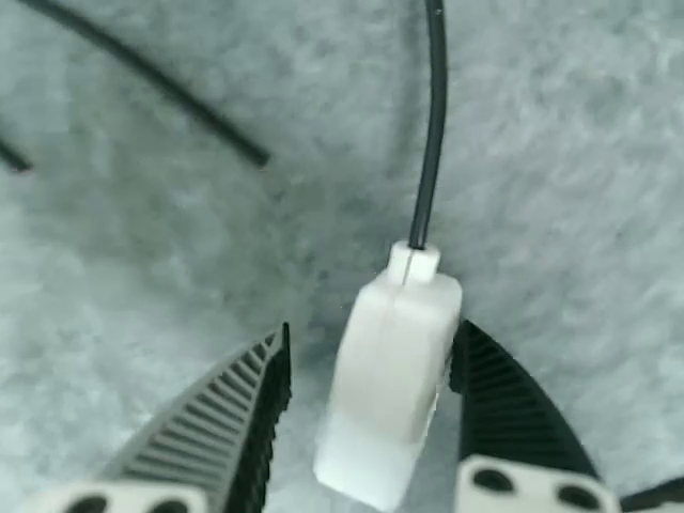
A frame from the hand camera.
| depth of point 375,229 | 5 inches |
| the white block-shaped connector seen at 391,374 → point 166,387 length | 3 inches |
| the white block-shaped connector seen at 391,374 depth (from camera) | 4 inches |
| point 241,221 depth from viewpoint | 5 inches |
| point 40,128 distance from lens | 5 inches |
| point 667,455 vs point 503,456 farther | point 667,455 |
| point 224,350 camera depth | 5 inches |
